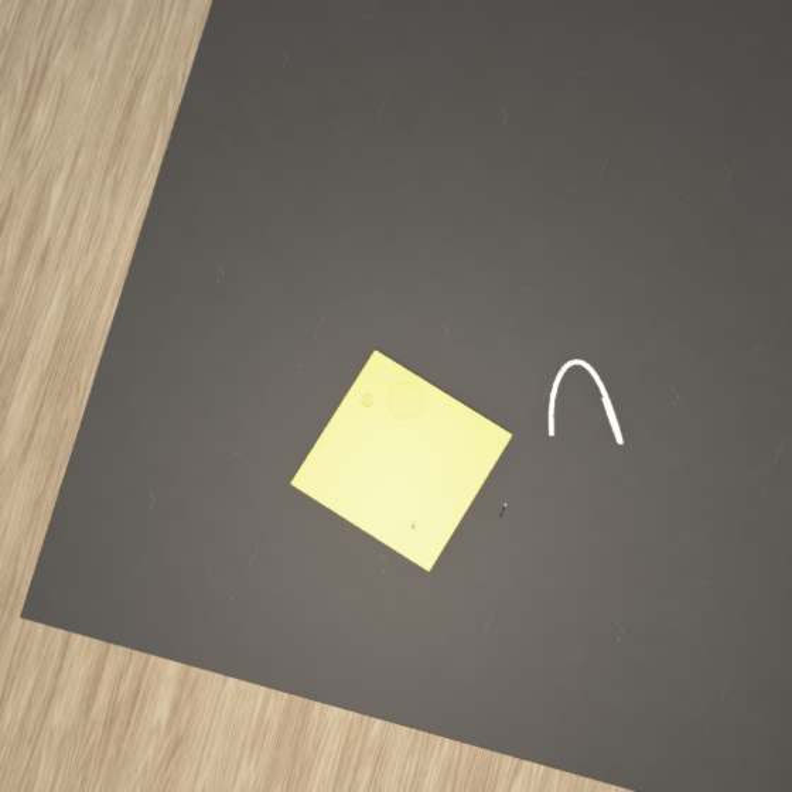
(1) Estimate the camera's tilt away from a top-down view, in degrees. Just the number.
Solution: 6
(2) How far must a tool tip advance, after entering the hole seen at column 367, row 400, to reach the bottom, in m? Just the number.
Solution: 0.011
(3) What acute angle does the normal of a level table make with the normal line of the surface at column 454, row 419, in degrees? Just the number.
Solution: 0
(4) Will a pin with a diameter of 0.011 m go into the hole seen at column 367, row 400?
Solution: yes
